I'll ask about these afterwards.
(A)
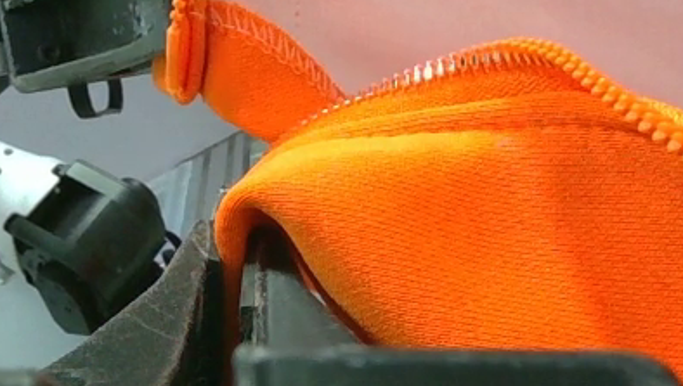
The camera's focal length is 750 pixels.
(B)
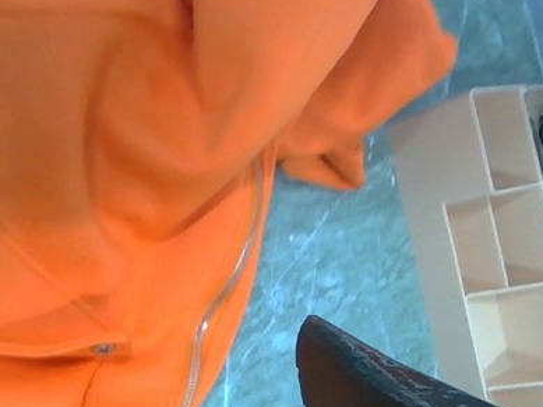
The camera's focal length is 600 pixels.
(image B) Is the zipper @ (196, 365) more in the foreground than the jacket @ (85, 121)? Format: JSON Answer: {"result": false}
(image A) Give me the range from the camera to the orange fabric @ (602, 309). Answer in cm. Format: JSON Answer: {"result_cm": 12.7}
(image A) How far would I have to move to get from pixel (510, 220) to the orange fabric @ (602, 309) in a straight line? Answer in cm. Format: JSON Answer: {"result_cm": 2.0}
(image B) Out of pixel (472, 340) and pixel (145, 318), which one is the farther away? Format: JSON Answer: {"result": "pixel (472, 340)"}
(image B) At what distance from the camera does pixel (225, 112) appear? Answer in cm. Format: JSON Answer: {"result_cm": 33.4}
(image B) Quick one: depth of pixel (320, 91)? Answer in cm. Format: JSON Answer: {"result_cm": 44.5}
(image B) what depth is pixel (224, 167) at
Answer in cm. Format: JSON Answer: {"result_cm": 34.3}
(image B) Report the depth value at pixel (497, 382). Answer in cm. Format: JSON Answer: {"result_cm": 54.7}
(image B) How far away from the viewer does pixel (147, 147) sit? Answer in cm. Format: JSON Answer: {"result_cm": 33.3}
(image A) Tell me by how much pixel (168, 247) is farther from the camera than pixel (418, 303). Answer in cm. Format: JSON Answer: {"result_cm": 39.0}
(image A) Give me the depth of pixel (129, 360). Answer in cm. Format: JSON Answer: {"result_cm": 8.1}
